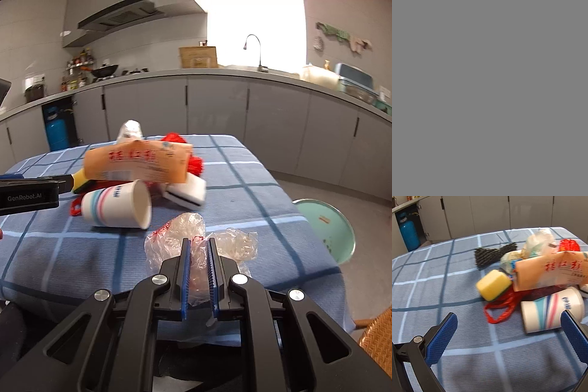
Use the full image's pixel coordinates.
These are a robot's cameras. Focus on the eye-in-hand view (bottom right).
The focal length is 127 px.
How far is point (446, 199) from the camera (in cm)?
116.1
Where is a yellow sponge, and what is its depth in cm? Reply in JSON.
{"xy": [492, 284], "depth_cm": 20.5}
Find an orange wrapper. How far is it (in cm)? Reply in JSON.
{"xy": [559, 271], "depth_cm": 19.1}
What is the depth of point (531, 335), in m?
0.19
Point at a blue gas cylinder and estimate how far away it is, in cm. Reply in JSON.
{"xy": [408, 234], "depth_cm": 127.9}
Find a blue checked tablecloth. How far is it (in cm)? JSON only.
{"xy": [427, 285], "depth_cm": 28.8}
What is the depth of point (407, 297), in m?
0.26
